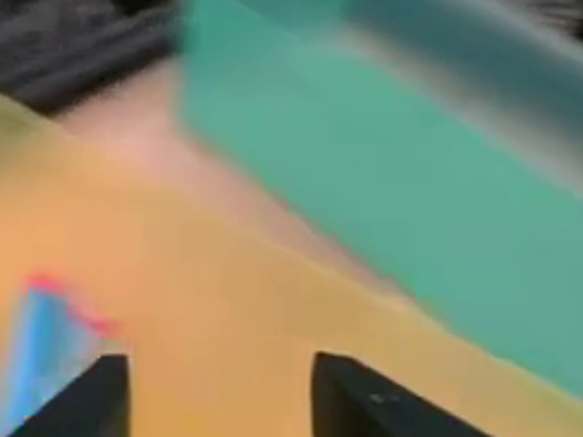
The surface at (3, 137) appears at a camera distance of 0.223 m.
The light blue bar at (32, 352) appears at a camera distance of 0.195 m.
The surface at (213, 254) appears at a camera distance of 0.229 m.
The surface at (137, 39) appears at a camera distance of 0.370 m.
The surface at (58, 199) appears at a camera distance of 0.230 m.
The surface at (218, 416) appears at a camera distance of 0.248 m.
